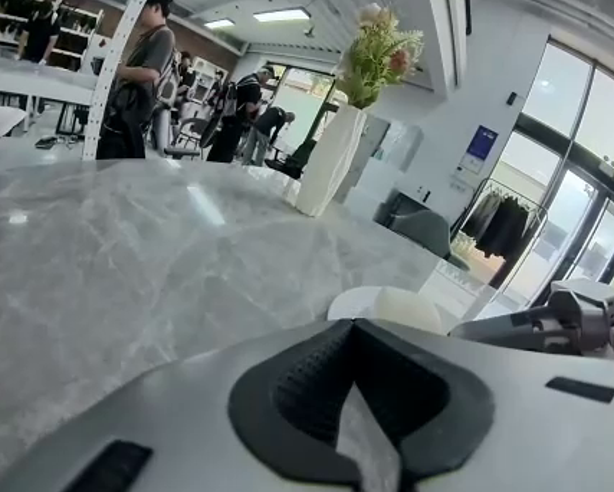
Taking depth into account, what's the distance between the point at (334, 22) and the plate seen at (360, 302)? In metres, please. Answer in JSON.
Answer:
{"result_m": 3.84}
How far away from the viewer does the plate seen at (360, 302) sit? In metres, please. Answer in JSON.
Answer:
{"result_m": 0.23}
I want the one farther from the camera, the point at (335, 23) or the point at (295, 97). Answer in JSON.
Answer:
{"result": "point at (295, 97)"}
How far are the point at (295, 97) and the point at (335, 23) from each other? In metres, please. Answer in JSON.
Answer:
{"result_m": 1.98}
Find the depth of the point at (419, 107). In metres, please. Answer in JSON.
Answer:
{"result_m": 2.57}
